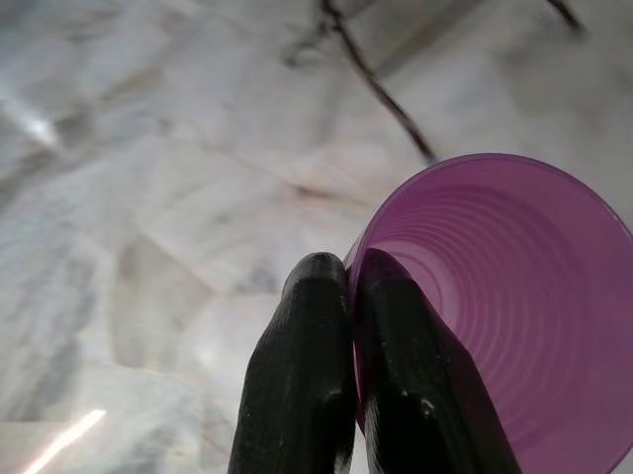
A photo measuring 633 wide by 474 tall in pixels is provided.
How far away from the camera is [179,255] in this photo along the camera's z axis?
98.5 cm

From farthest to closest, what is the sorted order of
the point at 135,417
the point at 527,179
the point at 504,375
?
the point at 135,417, the point at 504,375, the point at 527,179

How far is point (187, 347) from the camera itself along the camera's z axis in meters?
0.87

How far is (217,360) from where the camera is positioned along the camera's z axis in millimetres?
840

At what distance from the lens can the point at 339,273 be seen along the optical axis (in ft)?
0.26

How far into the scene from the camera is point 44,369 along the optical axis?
94.4 cm

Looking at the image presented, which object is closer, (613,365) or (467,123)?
(613,365)

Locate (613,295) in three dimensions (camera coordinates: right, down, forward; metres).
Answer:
(0.078, 0.016, 0.106)

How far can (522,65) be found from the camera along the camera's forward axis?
959 millimetres

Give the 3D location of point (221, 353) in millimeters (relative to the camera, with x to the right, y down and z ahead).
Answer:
(-206, 247, 844)

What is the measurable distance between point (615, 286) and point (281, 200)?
88.4 centimetres

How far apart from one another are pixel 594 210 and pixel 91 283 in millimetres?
1142

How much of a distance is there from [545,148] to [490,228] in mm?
868

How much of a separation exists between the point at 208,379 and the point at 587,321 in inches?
32.56

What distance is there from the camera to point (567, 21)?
98.8 centimetres

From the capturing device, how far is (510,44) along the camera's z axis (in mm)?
1001

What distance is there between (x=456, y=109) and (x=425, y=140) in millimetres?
115

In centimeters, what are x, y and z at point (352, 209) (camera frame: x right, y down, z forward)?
(7.4, -5.8, 89.2)

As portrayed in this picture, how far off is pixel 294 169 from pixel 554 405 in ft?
3.05

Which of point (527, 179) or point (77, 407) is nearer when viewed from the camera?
point (527, 179)

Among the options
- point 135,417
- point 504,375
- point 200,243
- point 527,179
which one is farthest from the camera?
point 200,243

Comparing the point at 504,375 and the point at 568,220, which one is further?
the point at 504,375

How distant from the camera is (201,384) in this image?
83.0cm
